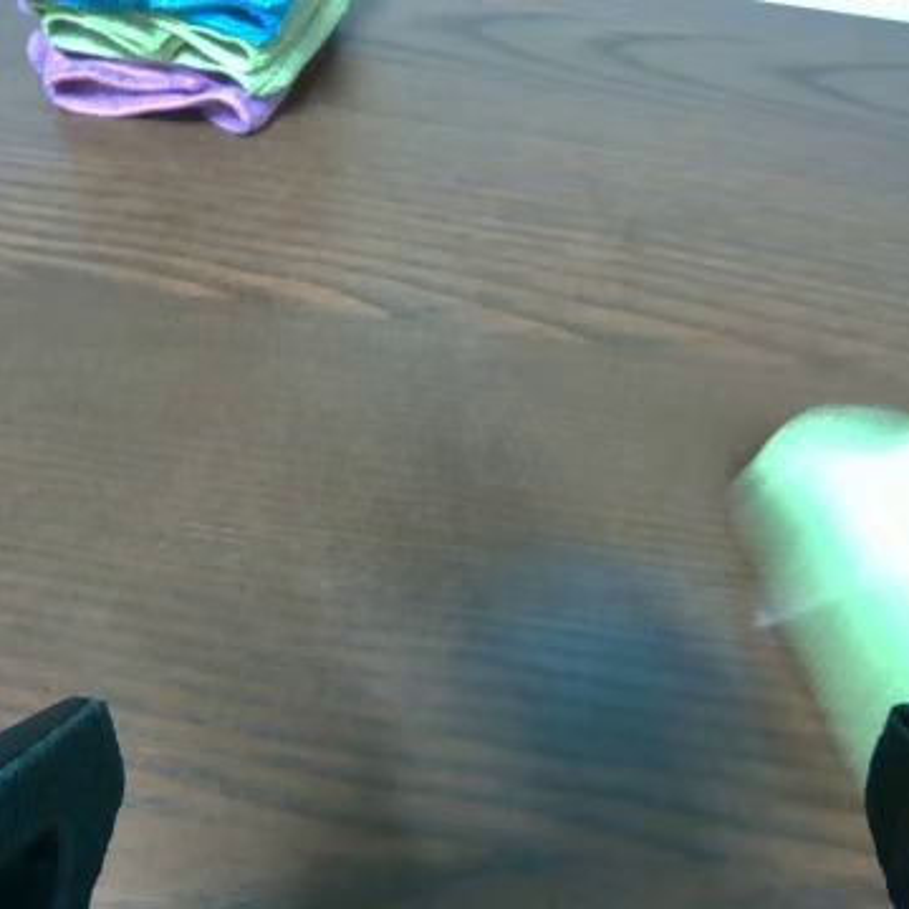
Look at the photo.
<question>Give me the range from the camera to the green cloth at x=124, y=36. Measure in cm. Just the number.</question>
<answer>34.1</answer>
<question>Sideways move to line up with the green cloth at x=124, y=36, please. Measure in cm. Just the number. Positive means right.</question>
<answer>-15.3</answer>
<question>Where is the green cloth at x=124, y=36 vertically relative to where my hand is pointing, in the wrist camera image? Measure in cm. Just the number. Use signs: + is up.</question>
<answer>8.0</answer>
